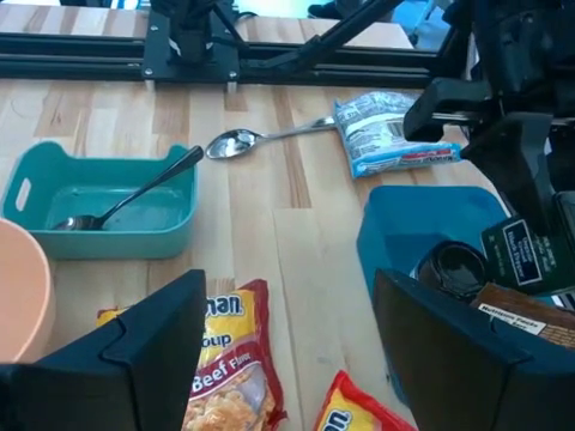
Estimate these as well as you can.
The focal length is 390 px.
Toward the black spoon @ 86,222, the yellow-and-red ramen noodle packet @ 352,412 must move in the image in this vertical direction: up.
Between the Maruchan ramen packet @ 236,395 and the teal bin @ 62,186, the object the gripper's fingertips would have to travel farther to reach is the teal bin.
The yellow-and-red ramen noodle packet @ 352,412, when compared with the teal bin @ 62,186 in the photo, sits on the right.
The side of the image the black spoon @ 86,222 must move toward to reach the Maruchan ramen packet @ 236,395 is the right.
